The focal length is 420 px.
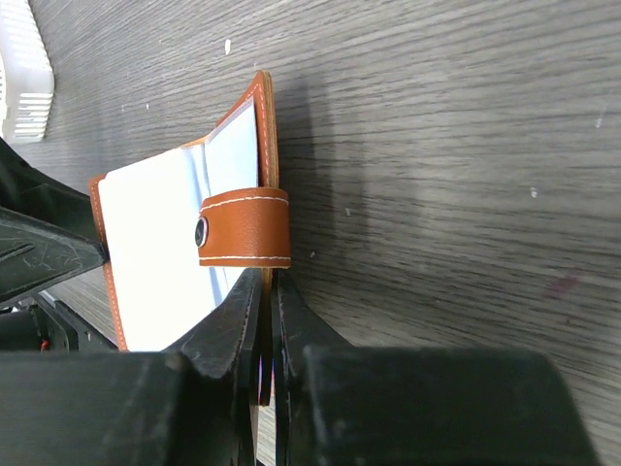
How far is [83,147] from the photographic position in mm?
311

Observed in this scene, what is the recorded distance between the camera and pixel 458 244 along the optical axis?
0.388 feet

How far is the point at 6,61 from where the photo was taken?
30.5 centimetres

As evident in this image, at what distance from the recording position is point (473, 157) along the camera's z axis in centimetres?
11.3

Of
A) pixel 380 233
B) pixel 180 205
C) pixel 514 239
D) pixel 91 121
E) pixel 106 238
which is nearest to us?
pixel 514 239

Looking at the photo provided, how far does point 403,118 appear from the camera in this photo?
125 millimetres

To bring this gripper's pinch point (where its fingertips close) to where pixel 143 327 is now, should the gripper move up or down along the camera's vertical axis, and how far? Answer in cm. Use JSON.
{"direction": "down", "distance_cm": 3.0}

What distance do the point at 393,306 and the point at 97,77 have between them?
0.853ft

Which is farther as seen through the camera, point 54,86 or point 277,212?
point 54,86

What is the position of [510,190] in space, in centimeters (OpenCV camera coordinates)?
(4.9, -1.0, 10.8)

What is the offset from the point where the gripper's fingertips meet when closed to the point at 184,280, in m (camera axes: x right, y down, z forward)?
(-0.041, 0.004, 0.036)

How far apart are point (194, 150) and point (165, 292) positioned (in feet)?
0.223

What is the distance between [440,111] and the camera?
118 mm

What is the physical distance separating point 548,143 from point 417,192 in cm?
3.5

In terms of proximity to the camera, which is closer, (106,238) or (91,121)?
(106,238)

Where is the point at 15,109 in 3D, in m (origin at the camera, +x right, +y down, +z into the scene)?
(-0.247, -0.103, 0.327)

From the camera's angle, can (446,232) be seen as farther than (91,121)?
No

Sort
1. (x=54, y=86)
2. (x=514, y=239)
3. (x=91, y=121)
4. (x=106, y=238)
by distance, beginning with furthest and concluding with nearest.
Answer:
(x=54, y=86), (x=91, y=121), (x=106, y=238), (x=514, y=239)

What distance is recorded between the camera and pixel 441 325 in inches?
4.90

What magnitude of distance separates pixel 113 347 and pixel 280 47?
0.272 meters

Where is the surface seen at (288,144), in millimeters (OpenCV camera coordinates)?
(-9, -33, 159)

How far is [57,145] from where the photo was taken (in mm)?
358

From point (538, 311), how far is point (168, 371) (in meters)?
0.100

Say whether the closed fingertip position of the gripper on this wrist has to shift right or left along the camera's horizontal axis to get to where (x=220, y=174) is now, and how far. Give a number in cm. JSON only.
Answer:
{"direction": "left", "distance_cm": 1.8}

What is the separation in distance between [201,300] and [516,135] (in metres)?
0.135

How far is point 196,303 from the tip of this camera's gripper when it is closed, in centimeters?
5.1

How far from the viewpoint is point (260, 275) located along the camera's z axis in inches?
5.18
